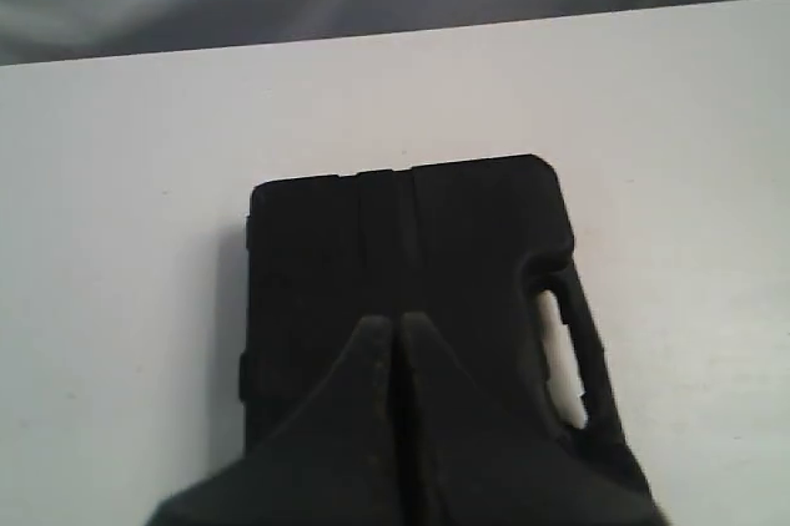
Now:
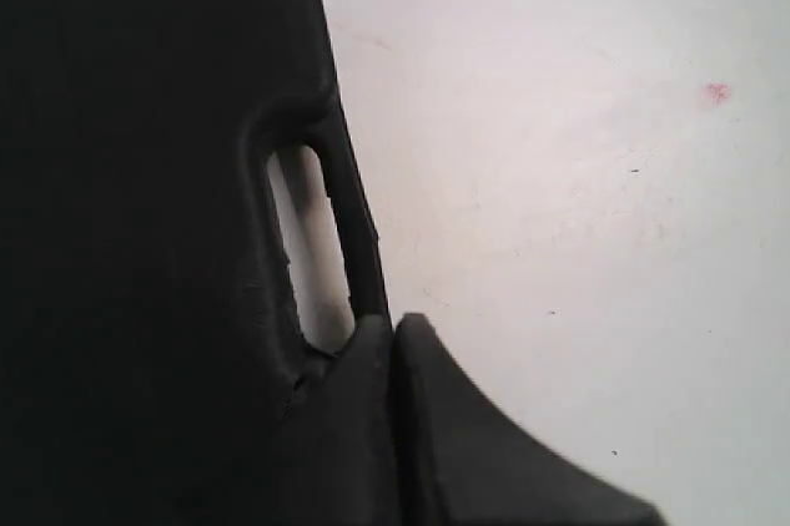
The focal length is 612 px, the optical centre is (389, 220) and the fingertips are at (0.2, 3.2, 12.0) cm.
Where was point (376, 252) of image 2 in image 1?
[603, 360]
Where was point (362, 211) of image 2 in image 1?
[592, 329]
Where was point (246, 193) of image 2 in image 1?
[521, 306]
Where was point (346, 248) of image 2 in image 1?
[580, 357]
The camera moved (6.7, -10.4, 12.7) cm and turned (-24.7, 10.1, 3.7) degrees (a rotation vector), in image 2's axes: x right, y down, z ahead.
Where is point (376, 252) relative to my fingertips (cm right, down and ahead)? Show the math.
Same point in image 1: (603, 360)
Lens distortion: small
Without the rotation = (603, 360) rotated by (24.7, -10.1, -3.7) degrees = (486, 81)
Shift in y = 81 - 252 = -171 px
Pixels from centre = 81 - 220 = -139 px
Depth = (focal length · move down - pixels from centre · move ahead) / shift = (612 · (-10.4) - (-139) · 12.7) / (-171) = (-6364.8 - (-1765.3)) / (-171) = -4599.5 / (-171) = 26.9 cm
Right of the camera = (x - centre x) · depth / focal length = (376 - 389) · 26.9 / 612 = -0.6 cm
Down from the camera = (y - centre y) · depth / focal length = (252 - 220) · 26.9 / 612 = 1.4 cm
Offset = (right, down, depth) - fingertips = (-0.6, 1.4, 26.9) - (0.2, 3.2, 12.0) = (-0.8, -1.8, 14.9) cm
Is that point where the fingertips would close? no
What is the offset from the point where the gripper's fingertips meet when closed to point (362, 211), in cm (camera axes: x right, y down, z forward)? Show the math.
Same point in image 1: (592, 329)
Lens distortion: small
Without the rotation = (592, 329) rotated by (24.7, -10.1, -3.7) degrees = (477, 51)
Shift in y = 51 - 211 = -160 px
Pixels from centre = 51 - 220 = -169 px
Depth = (focal length · move down - pixels from centre · move ahead) / shift = (612 · (-10.4) - (-169) · 12.7) / (-160) = (-6364.8 - (-2146.3)) / (-160) = -4218.5 / (-160) = 26.4 cm
Right of the camera = (x - centre x) · depth / focal length = (362 - 389) · 26.4 / 612 = -1.2 cm
Down from the camera = (y - centre y) · depth / focal length = (211 - 220) · 26.4 / 612 = -0.4 cm
Offset = (right, down, depth) - fingertips = (-1.2, -0.4, 26.4) - (0.2, 3.2, 12.0) = (-1.4, -3.6, 14.4) cm
Is that point where the fingertips would close? no
